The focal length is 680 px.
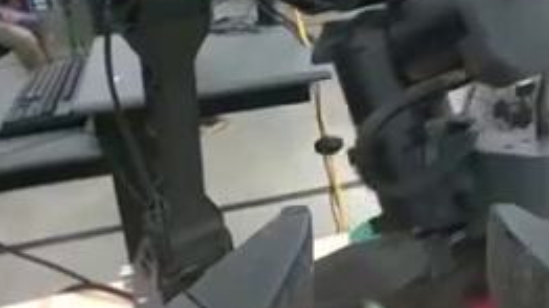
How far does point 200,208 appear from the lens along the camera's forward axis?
701mm

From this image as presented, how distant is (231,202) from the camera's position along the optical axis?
305.3 cm

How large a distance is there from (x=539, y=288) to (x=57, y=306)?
0.86m

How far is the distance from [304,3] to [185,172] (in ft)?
1.09

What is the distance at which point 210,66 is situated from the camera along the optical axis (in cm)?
138.4

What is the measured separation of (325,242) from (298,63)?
44.8cm

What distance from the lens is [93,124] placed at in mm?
1304

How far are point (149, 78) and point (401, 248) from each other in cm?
36.6

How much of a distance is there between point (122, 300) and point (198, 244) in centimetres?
20.0

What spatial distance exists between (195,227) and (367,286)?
40.7 cm

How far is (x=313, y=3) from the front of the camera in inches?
14.74

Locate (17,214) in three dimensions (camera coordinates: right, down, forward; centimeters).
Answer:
(-116.9, 27.4, 326.1)

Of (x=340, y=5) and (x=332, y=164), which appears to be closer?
(x=340, y=5)

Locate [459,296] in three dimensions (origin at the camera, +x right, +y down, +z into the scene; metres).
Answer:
(0.096, 0.073, 0.346)

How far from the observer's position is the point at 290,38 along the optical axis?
1509mm

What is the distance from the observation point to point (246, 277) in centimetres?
7.9

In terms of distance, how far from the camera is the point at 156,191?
2.343ft

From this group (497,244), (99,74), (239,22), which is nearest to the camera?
(497,244)

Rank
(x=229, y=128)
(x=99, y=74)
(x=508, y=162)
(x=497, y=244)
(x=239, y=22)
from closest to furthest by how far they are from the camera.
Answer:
1. (x=497, y=244)
2. (x=508, y=162)
3. (x=99, y=74)
4. (x=239, y=22)
5. (x=229, y=128)

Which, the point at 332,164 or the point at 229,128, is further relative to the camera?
the point at 229,128

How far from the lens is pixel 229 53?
145.7cm

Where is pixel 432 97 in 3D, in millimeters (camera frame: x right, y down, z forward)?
(83, -30, 348)
